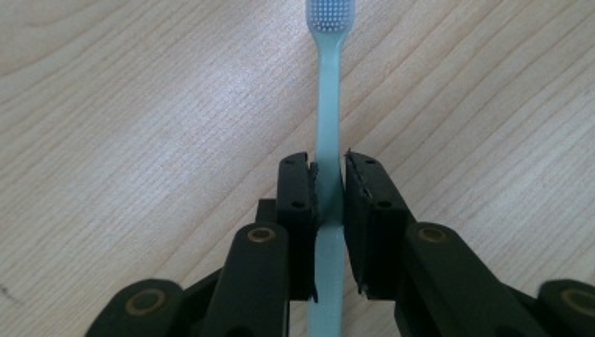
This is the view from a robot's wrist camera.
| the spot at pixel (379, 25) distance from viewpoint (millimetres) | 128 |
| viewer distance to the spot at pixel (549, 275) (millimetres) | 140 |
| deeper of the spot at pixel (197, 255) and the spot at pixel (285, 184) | spot at pixel (197, 255) |
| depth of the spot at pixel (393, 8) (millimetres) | 127 |
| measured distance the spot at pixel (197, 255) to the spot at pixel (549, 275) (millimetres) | 146 |
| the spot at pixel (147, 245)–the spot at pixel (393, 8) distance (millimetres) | 137 |
